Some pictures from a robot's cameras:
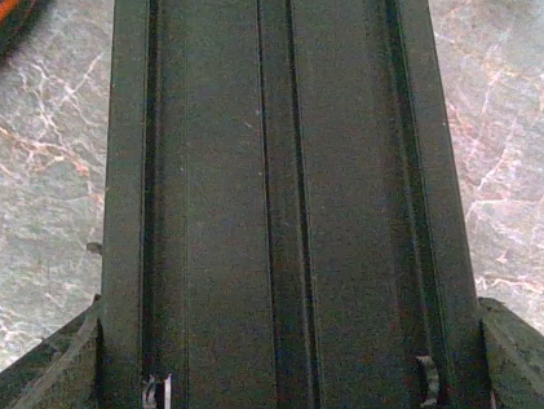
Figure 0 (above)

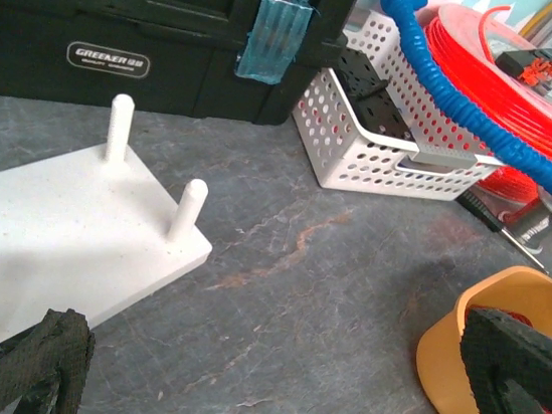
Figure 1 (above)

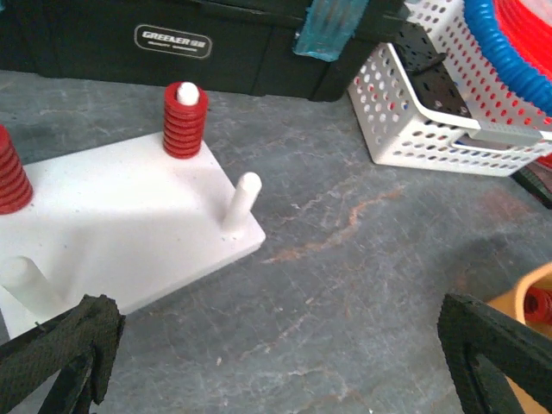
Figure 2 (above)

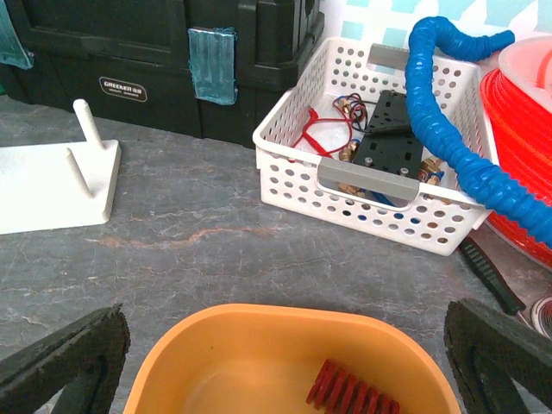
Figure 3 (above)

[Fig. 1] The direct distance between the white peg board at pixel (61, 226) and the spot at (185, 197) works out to 8.5 centimetres.
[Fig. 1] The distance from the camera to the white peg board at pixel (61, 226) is 25.0 centimetres.
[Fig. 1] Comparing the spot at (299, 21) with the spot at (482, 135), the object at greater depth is the spot at (482, 135).
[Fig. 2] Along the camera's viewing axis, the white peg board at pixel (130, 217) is 22.6 centimetres out.
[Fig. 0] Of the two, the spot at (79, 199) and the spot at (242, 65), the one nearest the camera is the spot at (242, 65).
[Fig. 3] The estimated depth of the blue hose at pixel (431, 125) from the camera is 27.5 centimetres.
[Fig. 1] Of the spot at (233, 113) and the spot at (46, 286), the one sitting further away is the spot at (233, 113).
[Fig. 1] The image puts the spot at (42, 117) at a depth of 31.9 centimetres.
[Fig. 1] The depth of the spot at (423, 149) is 35.6 centimetres.
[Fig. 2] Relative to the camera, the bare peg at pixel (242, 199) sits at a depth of 21.9 centimetres.
